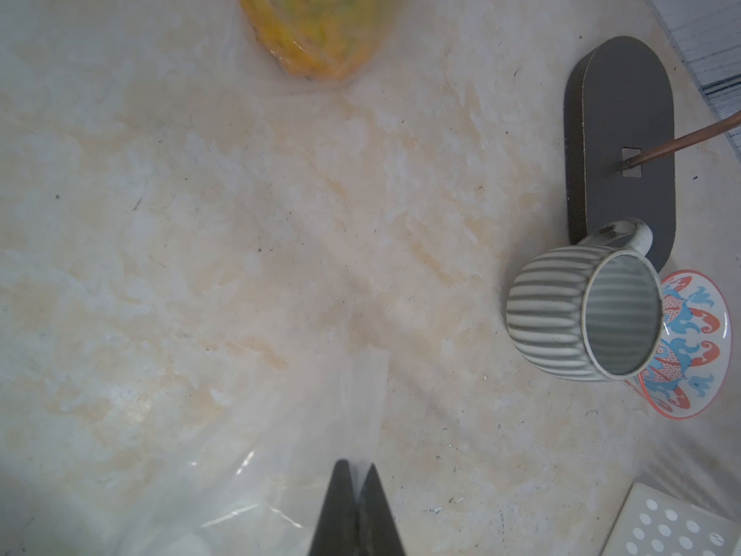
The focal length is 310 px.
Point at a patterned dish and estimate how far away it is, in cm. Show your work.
Location: (679, 383)
Endpoints: (661, 414), (711, 282)
Span in pixels = √((711 − 661)² + (414 − 282)²) = 141 px
Physical span ≈ 12.2 cm
Depth = focal length × physical span / span in pixels = 310 × 12.2 / 141 = 26.8 cm
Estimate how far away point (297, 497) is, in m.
0.229
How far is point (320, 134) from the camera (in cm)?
23.0
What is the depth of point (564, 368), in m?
0.235
